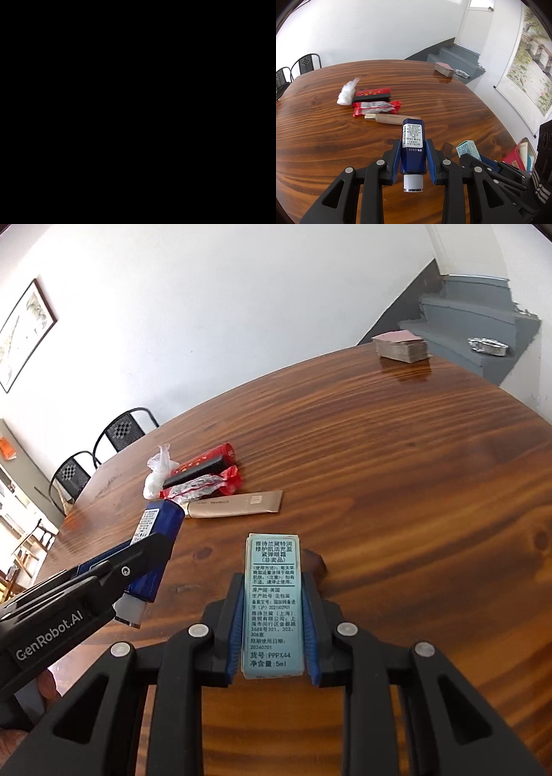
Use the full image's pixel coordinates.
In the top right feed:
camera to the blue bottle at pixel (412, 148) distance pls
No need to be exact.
111 millimeters
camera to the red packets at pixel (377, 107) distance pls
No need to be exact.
224 millimeters
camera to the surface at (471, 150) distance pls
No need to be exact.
126 millimeters
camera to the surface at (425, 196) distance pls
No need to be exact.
136 millimeters
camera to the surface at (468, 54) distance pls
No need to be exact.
1338 millimeters
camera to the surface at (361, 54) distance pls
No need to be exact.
1354 millimeters
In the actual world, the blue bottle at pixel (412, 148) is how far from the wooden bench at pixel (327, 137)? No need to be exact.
190 millimeters
